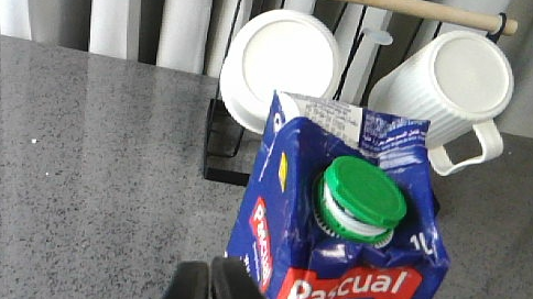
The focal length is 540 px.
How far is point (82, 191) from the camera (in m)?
0.449
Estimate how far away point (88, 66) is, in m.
0.626
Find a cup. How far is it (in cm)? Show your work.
Position in the image: (456, 82)
Endpoints: (412, 57), (502, 142)
Size in pixels = √((502 − 412)² + (142 − 57)²) = 124 px
Physical size ≈ 9.4 cm
Depth = focal length × physical size / size in pixels = 540 × 9.4 / 124 = 40.9 cm
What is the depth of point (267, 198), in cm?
22.0
